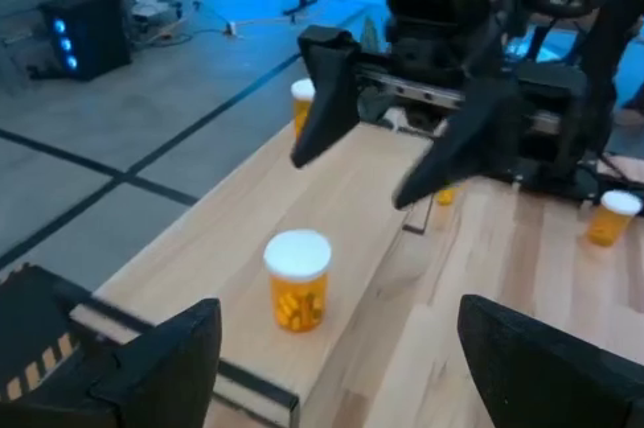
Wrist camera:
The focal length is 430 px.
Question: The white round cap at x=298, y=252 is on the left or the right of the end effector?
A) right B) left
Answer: B

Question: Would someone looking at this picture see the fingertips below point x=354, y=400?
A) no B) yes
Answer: A

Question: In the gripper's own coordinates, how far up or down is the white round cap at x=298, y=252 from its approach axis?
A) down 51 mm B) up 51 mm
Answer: A

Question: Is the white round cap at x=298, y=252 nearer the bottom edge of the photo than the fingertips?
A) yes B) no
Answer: B

